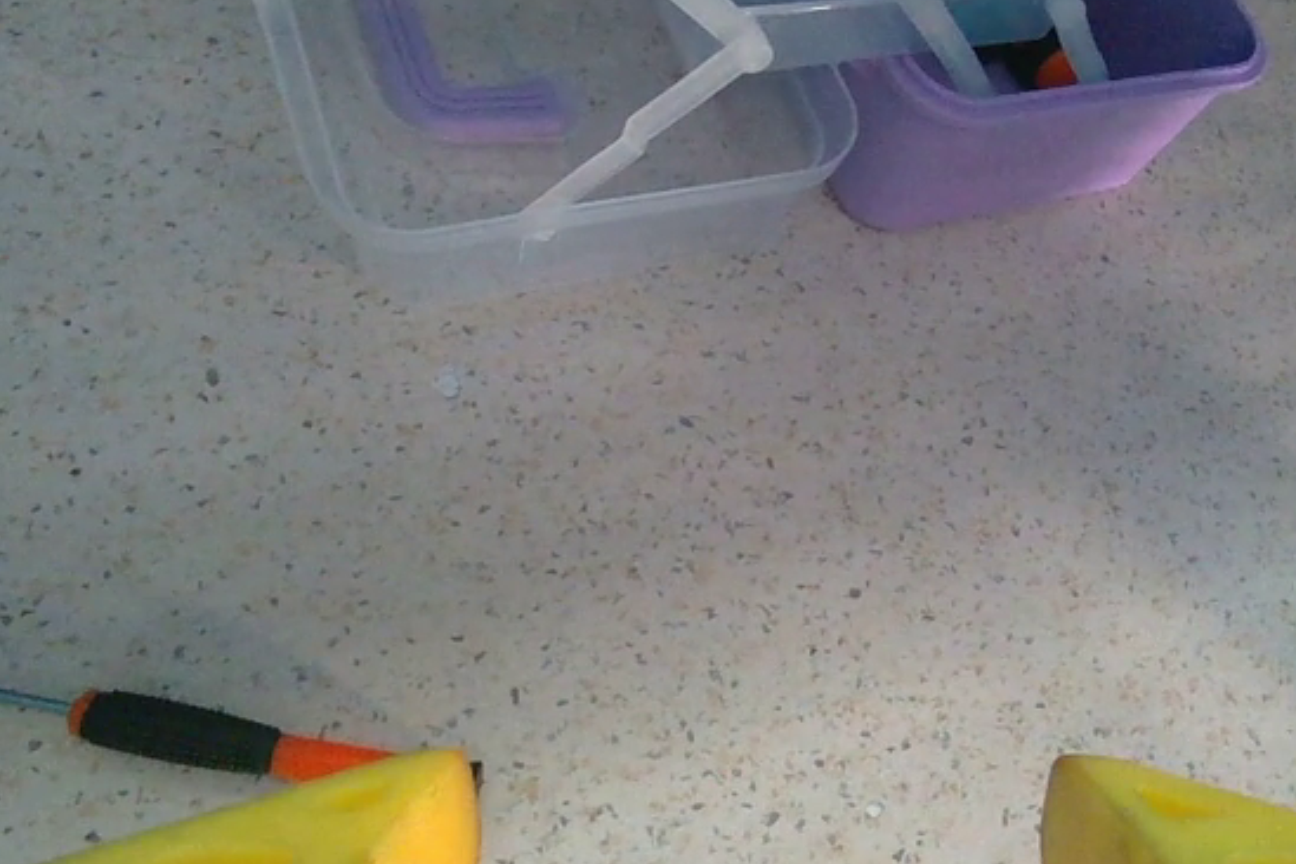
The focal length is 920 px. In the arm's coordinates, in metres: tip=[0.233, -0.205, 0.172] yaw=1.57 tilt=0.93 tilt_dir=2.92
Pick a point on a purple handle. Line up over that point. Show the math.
Purple handle: pixel (475, 109)
Going straight down, the gripper lands at: (585, 850)
Error right in the image ≈ -0.056 m
Error up in the image ≈ 0.229 m
Image right, in the arm's axes = (cos(yaw), sin(yaw)) = (cos(1.57), sin(1.57)) = (0.001, 1.000)
Image up, in the arm's axes = (-sin(yaw), cos(yaw)) = (-1.000, 0.001)
Move = error right × image right + error up × image up = -0.056 × (0.001, 1.000) + 0.229 × (-1.000, 0.001) = (-0.229, -0.056) m
Target = tip + move = (0.233, -0.205) + (-0.229, -0.056) = (0.004, -0.261) m
Distance to move = √((-0.229)² + (-0.056)²) = 0.236 m
Already lined up (within 0.02 m)? 0.236 ≥ 0.02, so no
